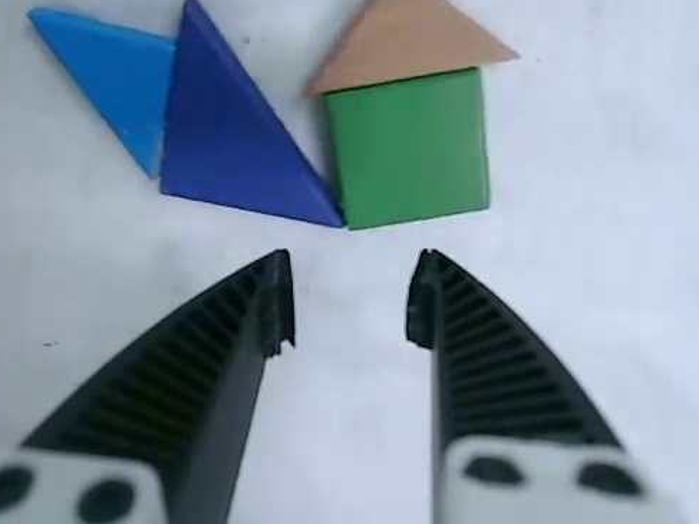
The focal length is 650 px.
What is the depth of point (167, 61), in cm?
14.3
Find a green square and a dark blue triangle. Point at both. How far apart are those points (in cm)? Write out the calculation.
Green square: pixel (411, 135), depth ≈ 14.8 cm
Dark blue triangle: pixel (231, 154), depth ≈ 15.2 cm
Gap in the image plane ≈ 4.2 cm
Depth gap = 15.2 - 14.8 = 0.4 cm
Distance = √(gap in the image plane² + depth gap²) = √(4.2² + 0.4²) = 4.2 cm
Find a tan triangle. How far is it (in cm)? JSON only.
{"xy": [411, 35], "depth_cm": 14.0}
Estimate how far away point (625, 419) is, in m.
0.19
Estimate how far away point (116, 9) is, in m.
0.15
